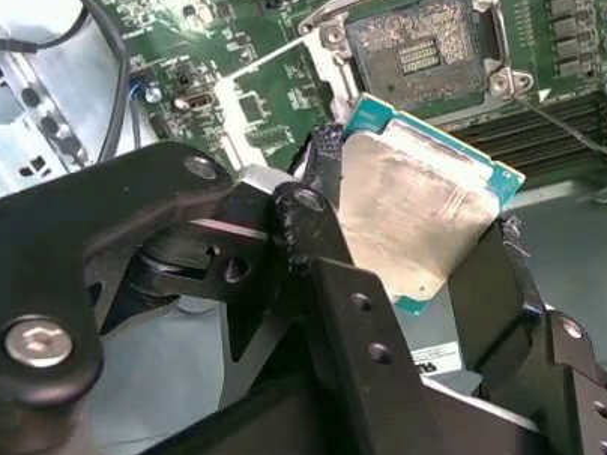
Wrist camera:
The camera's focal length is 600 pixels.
Question: What's the length of the vector from the point at x=492, y=8 to the point at x=122, y=232, in cm? A rough figure will do. Number only.
Answer: 24

Question: Quick one: depth of the point at x=122, y=232, in cm? A rough figure will do. Number only.
Answer: 9

Question: Find the distance between the point at x=475, y=159 and the camera. Measure in cm. A rough figure will do. Number only.
Answer: 14

